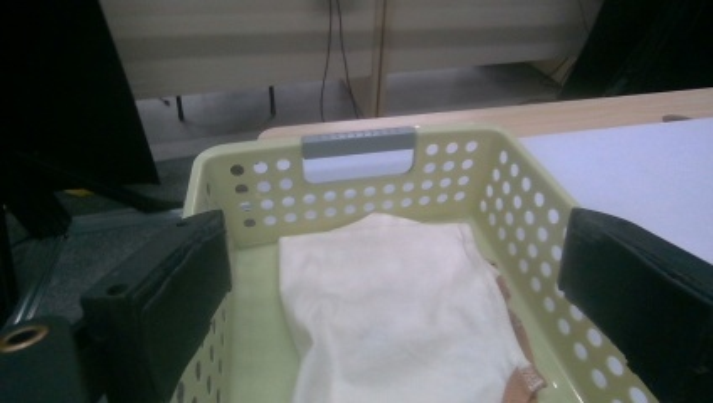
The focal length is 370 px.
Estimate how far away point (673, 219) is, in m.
0.308
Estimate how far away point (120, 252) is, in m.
1.049
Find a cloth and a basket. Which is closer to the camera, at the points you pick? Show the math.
Cloth: pixel (396, 303), depth ≈ 23.0 cm
Basket: pixel (337, 178), depth ≈ 26.2 cm
Depths: 23.0 < 26.2
Answer: cloth
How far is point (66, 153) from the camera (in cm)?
100.6
